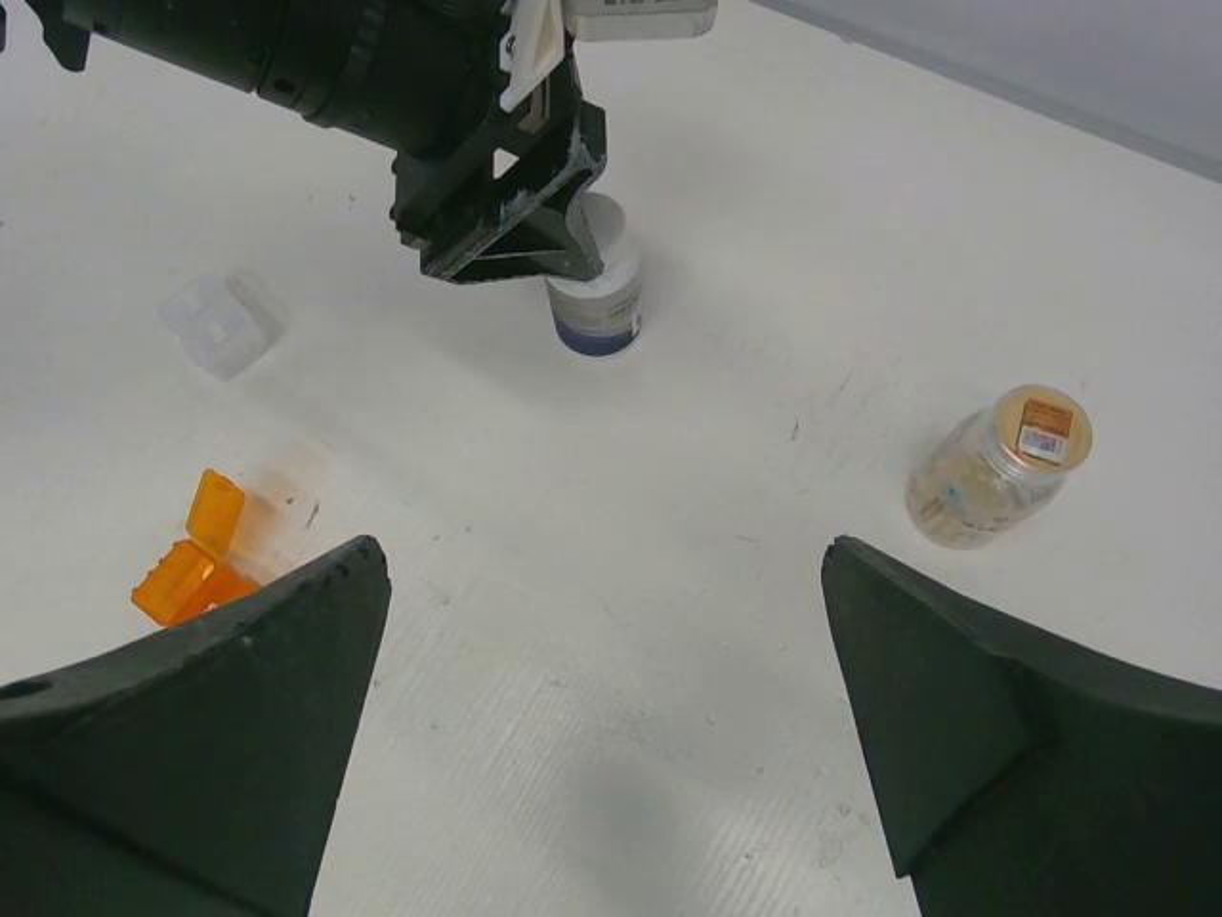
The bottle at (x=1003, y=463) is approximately 4.8 centimetres in width.
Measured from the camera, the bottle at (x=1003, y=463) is 30.0 centimetres away.
